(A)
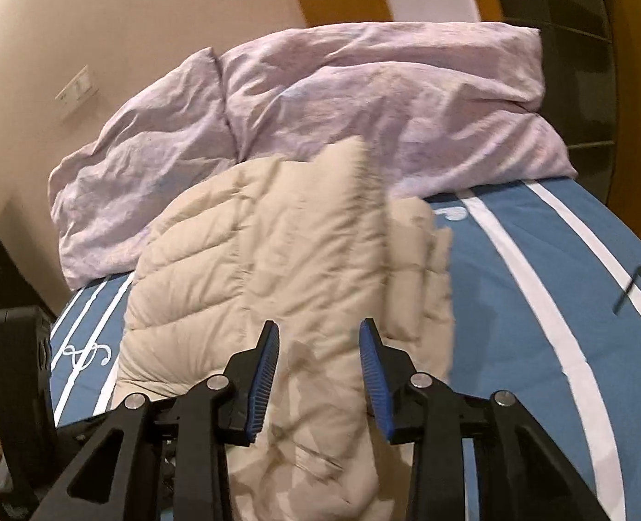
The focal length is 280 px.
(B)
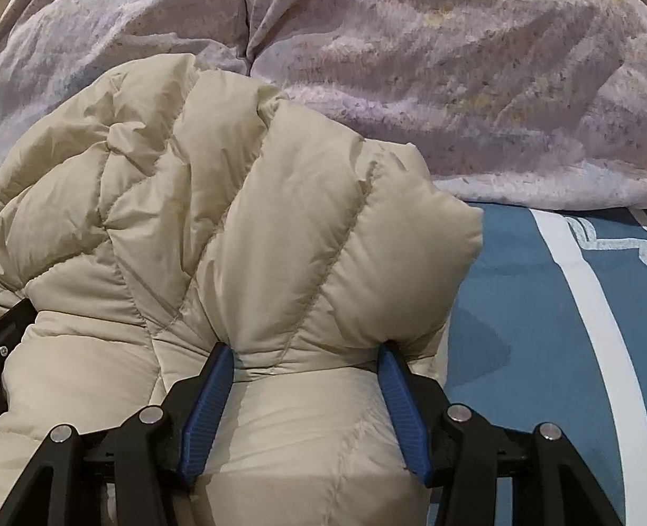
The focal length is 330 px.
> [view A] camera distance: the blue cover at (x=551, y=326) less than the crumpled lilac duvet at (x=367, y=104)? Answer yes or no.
Yes.
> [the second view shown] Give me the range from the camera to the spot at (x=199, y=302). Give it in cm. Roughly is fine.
10
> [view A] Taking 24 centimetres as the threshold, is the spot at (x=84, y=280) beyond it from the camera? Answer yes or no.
Yes.
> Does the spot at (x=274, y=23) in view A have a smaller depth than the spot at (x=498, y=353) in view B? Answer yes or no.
No.
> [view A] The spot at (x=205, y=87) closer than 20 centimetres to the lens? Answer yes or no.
No.
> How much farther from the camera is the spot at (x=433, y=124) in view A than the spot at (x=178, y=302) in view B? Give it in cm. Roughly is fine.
23
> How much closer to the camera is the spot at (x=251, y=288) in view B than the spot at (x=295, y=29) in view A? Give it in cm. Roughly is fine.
24
